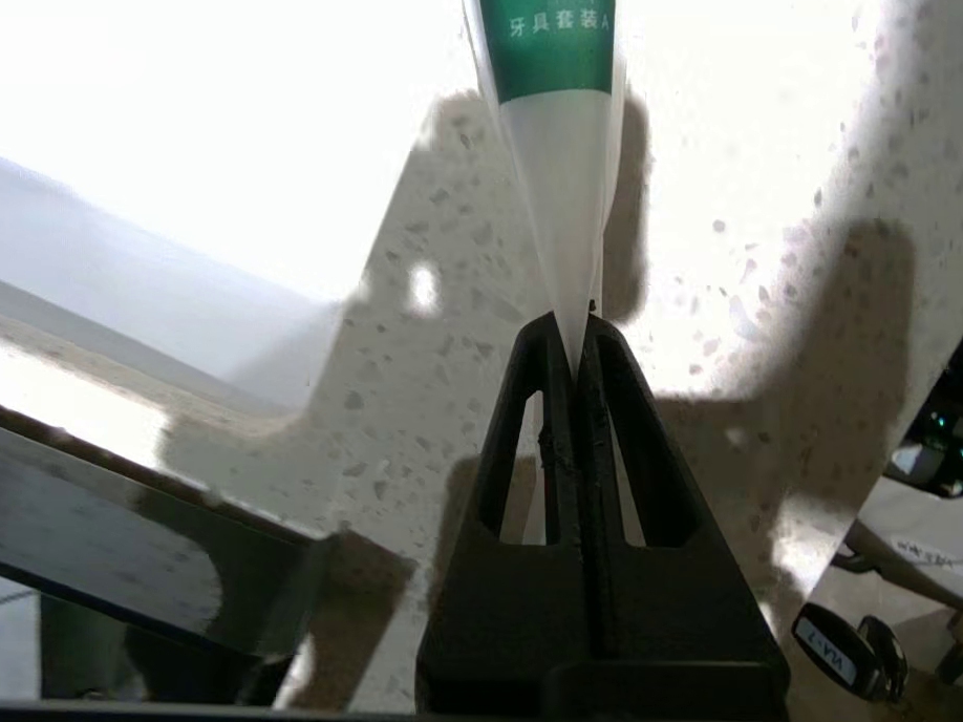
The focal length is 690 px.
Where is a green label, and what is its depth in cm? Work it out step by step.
Pixel: (546, 18)
Opposite edges: (488, 43), (613, 43)
Apparent span = 613 - 488 = 125 px
Physical span: about 2.0 cm
Distance = focal length * physical span / apparent span = 690 * 2.0 / 125 = 11.0 cm
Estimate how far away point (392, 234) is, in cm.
14.4
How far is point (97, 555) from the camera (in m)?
0.123
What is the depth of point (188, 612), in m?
0.120
